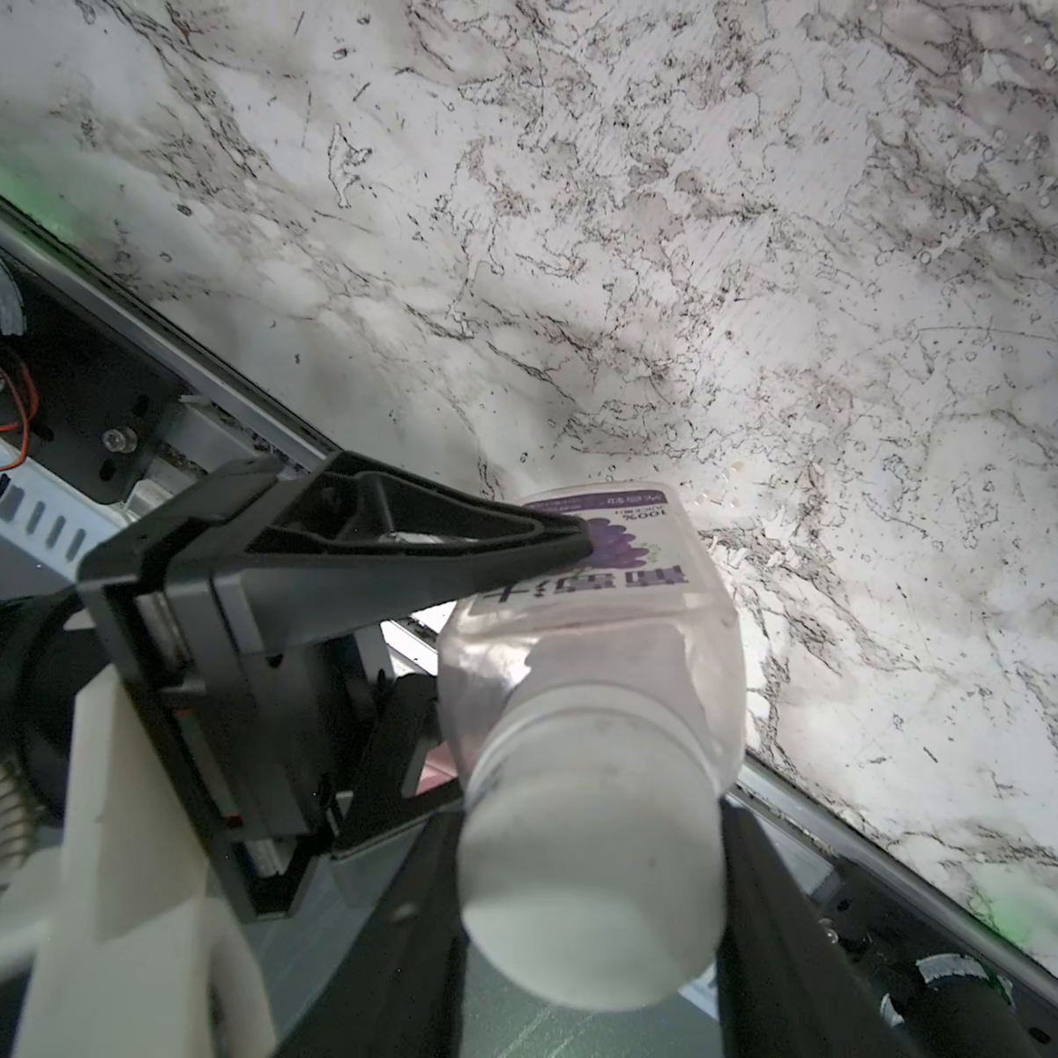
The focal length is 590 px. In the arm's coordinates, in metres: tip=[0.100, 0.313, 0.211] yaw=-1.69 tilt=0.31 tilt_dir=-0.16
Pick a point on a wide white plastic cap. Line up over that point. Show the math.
Wide white plastic cap: pixel (597, 880)
Going straight down, the gripper lands at: (608, 851)
Error right in the picture ≈ -0.002 m
Error up in the picture ≈ 0.010 m (measured in the arm's xy plane; from this camera angle, the point appears below the landing spot)
Picture right, in the arm's axes = (cos(yaw), sin(yaw)) = (cos(-1.69), sin(-1.69)) = (-0.119, -0.993)
Picture up, in the arm's axes = (-sin(yaw), cos(yaw)) = (0.993, -0.119)
Move = error right × picture right + error up × picture up = -0.002 × (-0.119, -0.993) + 0.010 × (0.993, -0.119) = (0.010, 0.001) m
Goal = tip + move = (0.100, 0.313) + (0.010, 0.001) = (0.110, 0.314) m
Length of the move = √(0.010² + 0.001²) = 0.010 m
Already lined up (within 0.02 m)? 0.010 < 0.02, so yes
